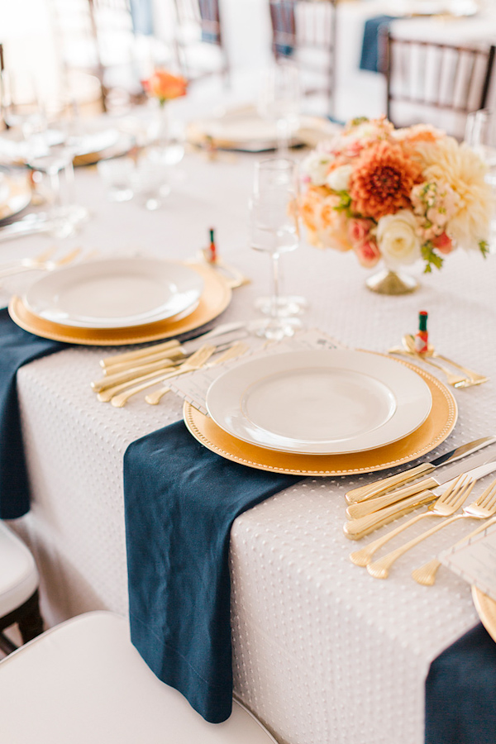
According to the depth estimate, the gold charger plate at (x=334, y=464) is 4.0 feet from the camera.
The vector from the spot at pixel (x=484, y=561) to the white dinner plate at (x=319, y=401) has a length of 1.1 feet.
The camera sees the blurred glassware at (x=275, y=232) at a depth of 5.0 feet.
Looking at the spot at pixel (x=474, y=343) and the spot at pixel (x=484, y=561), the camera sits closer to the spot at pixel (x=484, y=561).
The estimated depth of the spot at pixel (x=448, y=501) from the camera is 3.8 feet.
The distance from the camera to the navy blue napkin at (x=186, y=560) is 4.1 feet.
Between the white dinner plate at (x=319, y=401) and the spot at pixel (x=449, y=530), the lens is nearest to the spot at pixel (x=449, y=530).
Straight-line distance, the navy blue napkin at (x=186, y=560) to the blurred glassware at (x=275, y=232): 1.6 feet.
